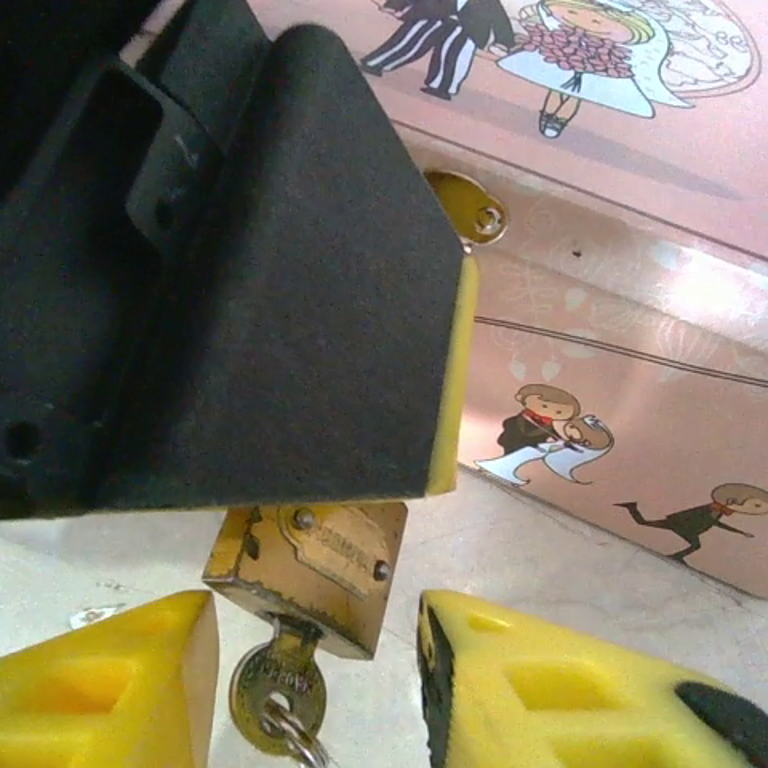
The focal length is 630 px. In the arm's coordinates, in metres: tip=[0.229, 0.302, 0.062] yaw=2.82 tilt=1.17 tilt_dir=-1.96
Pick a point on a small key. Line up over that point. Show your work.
Small key: pixel (271, 698)
Going straight down, the gripper lands at: (317, 623)
Error right in the picture ≈ -0.005 m
Error up in the picture ≈ -0.009 m
Picture right, in the arm's axes = (cos(yaw), sin(yaw)) = (cos(2.82), sin(2.82)) = (-0.949, 0.316)
Picture up, in the arm's axes = (-sin(yaw), cos(yaw)) = (-0.316, -0.949)
Move = error right · picture right + error up · picture up = -0.005 · (-0.949, 0.316) + (-0.009) · (-0.316, -0.949) = (0.008, 0.007) m
New position = tip + move = (0.229, 0.302) + (0.008, 0.007) = (0.237, 0.309) m
Length of the move = √(0.008² + 0.007²) = 0.011 m
Lined up before the move (within 0.02 m)? 0.011 < 0.02, so yes
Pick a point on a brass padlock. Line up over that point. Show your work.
Brass padlock: pixel (308, 564)
Going straight down, the gripper lands at: (317, 623)
Error right in the picture ≈ -0.003 m
Error up in the picture ≈ 0.003 m
Picture right, in the arm's axes = (cos(yaw), sin(yaw)) = (cos(2.82), sin(2.82)) = (-0.949, 0.316)
Picture up, in the arm's axes = (-sin(yaw), cos(yaw)) = (-0.316, -0.949)
Move = error right · picture right + error up · picture up = -0.003 · (-0.949, 0.316) + 0.003 · (-0.316, -0.949) = (0.002, -0.004) m
New position = tip + move = (0.229, 0.302) + (0.002, -0.004) = (0.231, 0.298) m
Length of the move = √(0.002² + (-0.004)²) = 0.004 m
Lined up before the move (within 0.02 m)? 0.004 < 0.02, so yes
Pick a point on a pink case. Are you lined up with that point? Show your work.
Pink case: pixel (636, 320)
Going straight down, the gripper lands at: (317, 623)
Error right in the picture ≈ 0.063 m
Error up in the picture ≈ 0.058 m
Picture right, in the arm's axes = (cos(yaw), sin(yaw)) = (cos(2.82), sin(2.82)) = (-0.949, 0.316)
Picture up, in the arm's axes = (-sin(yaw), cos(yaw)) = (-0.316, -0.949)
Move = error right · picture right + error up · picture up = 0.063 · (-0.949, 0.316) + 0.058 · (-0.316, -0.949) = (-0.078, -0.035) m
New position = tip + move = (0.229, 0.302) + (-0.078, -0.035) = (0.151, 0.267) m
Length of the move = √((-0.078)² + (-0.035)²) = 0.085 m
Lined up (within 0.02 m)? 0.085 ≥ 0.02, so no
